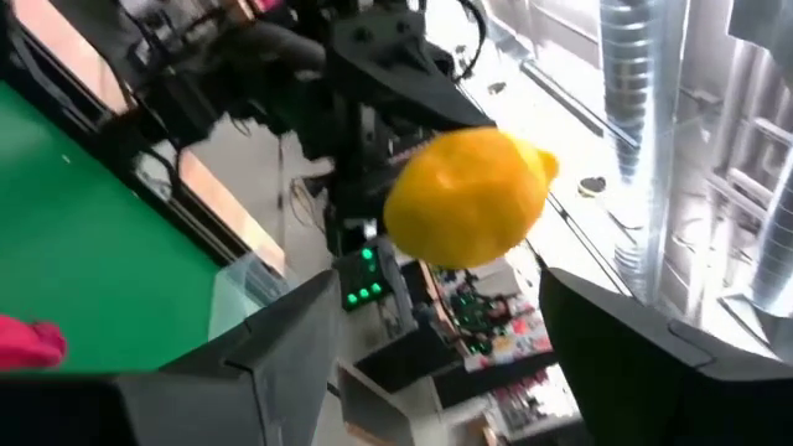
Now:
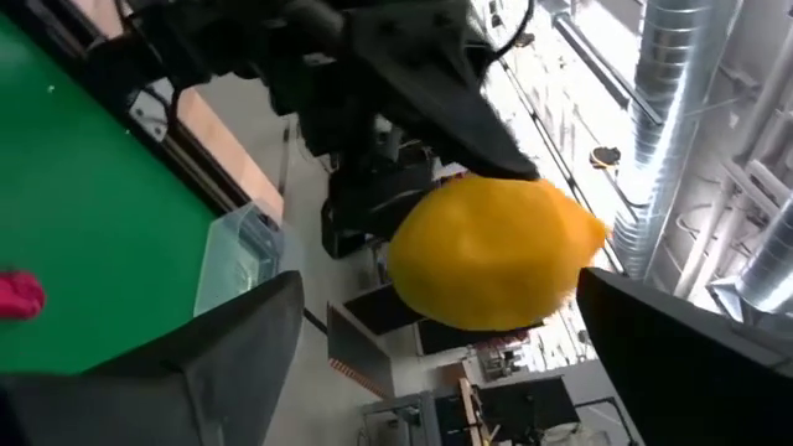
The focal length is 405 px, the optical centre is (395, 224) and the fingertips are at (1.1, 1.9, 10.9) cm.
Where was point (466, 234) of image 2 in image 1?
[441, 172]
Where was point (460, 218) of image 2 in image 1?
[434, 161]
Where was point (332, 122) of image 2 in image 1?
[325, 129]
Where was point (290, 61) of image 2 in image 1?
[284, 88]
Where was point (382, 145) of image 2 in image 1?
[369, 145]
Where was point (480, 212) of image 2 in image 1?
[449, 153]
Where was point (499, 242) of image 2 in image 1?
[467, 172]
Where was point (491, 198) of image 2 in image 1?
[456, 145]
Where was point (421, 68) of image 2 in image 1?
[393, 68]
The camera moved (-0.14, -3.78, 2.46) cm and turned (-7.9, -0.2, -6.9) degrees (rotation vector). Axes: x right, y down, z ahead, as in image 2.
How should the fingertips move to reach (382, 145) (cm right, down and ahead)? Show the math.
In image 1: (369, 145)
Lens distortion: small
Corrected for the turn = (369, 145) rotated by (7.9, 0.2, 6.9) degrees = (383, 83)
Shift in y = 83 − 145 = -62 px
Pixels from centre = 83 − 224 = -141 px
Depth = (focal length × move down − pixels from centre × move ahead) / shift = (405 × (-3.78) − (-141) × 2.46) / (-62) = (-1530.9 − (-346.86)) / (-62) = -1184.04 / (-62) = 19.1 cm
Right of the camera = (x − centre x) × depth / focal length = (382 − 395) × 19.1 / 405 = -0.6 cm
Down from the camera = (y − centre y) × depth / focal length = (145 − 224) × 19.1 / 405 = -3.7 cm
From the fingertips = (right, down, depth) − fingertips = (-0.6, -3.7, 19.1) − (1.1, 1.9, 10.9) = (-1.7, -5.6, 8.2) cm
Between the fingers? no
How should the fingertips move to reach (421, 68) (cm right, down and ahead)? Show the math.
In image 1: (393, 68)
Lens distortion: small
Corrected for the turn = (393, 68) rotated by (7.9, 0.2, 6.9) degrees = (418, 1)
Shift in y = 1 − 68 = -67 px
Pixels from centre = 1 − 224 = -223 px
Depth = (focal length × move down − pixels from centre × move ahead) / shift = (405 × (-3.78) − (-223) × 2.46) / (-67) = (-1530.9 − (-548.58)) / (-67) = -982.32 / (-67) = 14.7 cm
Right of the camera = (x − centre x) × depth / focal length = (421 − 395) × 14.7 / 405 = 0.9 cm
Down from the camera = (y − centre y) × depth / focal length = (68 − 224) × 14.7 / 405 = -5.7 cm
From the fingertips = (right, down, depth) − fingertips = (0.9, -5.7, 14.7) − (1.1, 1.9, 10.9) = (-0.2, -7.6, 3.8) cm
Between the fingers? no
